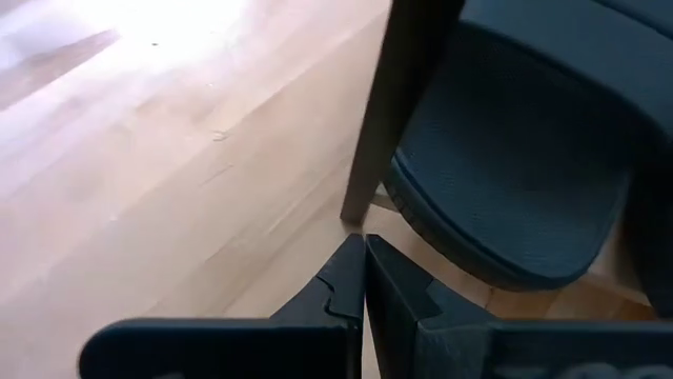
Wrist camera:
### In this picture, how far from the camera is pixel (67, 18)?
The camera sees pixel (67, 18) at a depth of 7.9in.

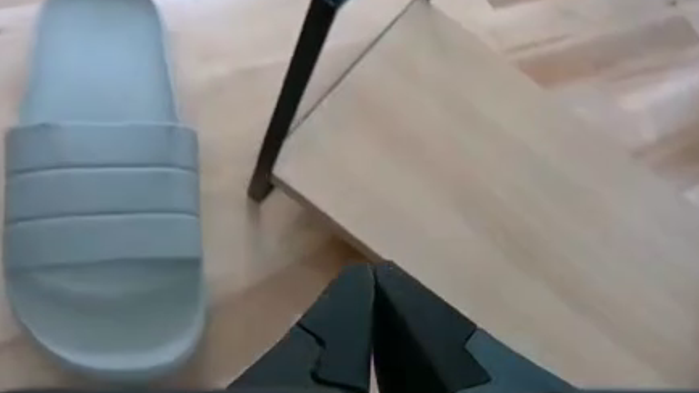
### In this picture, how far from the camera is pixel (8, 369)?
The camera sees pixel (8, 369) at a depth of 10.5in.

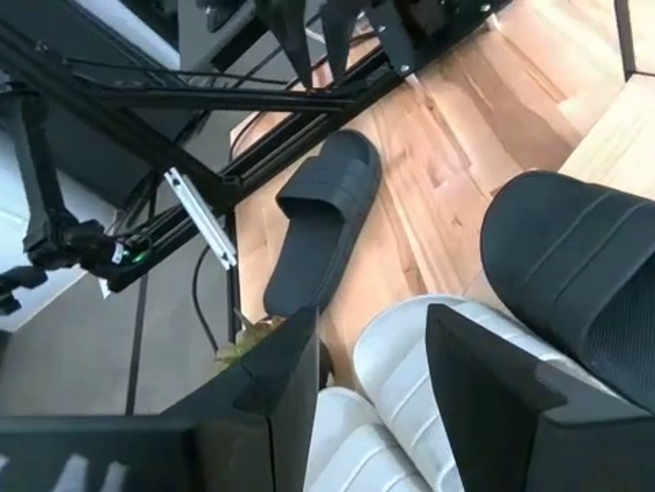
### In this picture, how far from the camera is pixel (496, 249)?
The camera sees pixel (496, 249) at a depth of 11.3in.

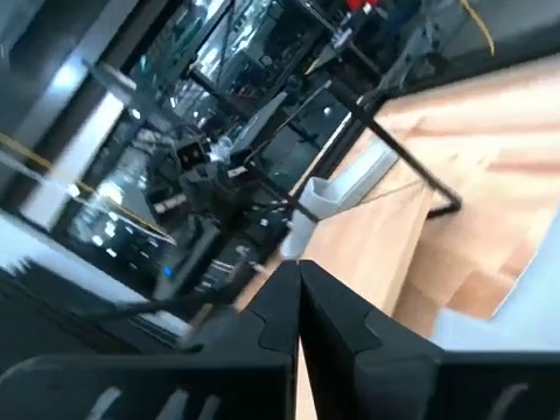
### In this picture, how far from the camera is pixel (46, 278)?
The camera sees pixel (46, 278) at a depth of 129.5in.

